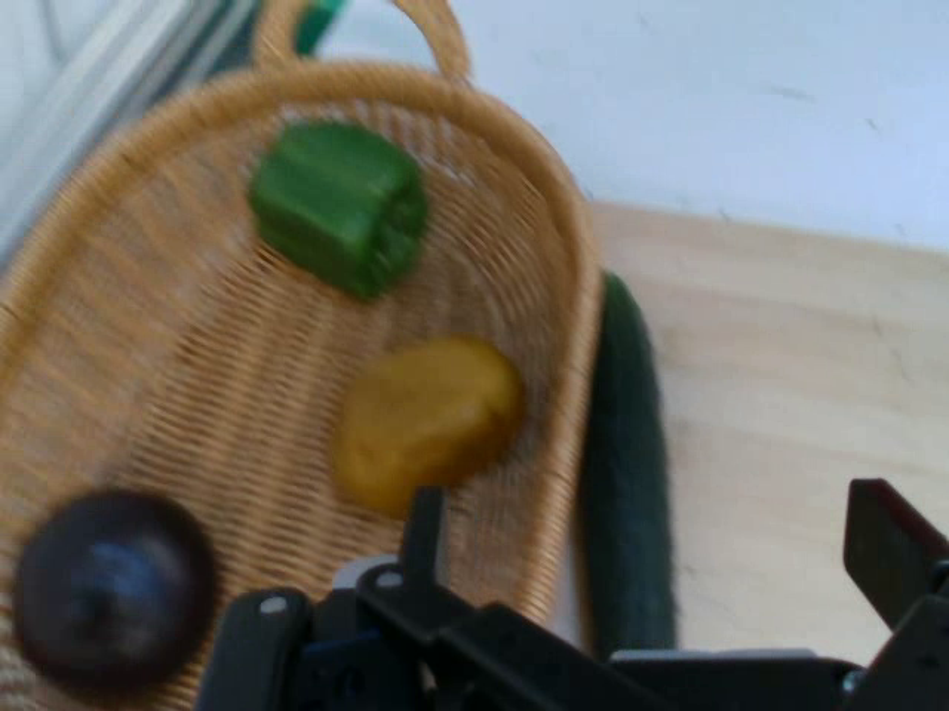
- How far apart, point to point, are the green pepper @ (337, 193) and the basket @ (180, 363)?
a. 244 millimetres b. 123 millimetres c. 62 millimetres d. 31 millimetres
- b
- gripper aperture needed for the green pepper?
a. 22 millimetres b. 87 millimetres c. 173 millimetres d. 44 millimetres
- b
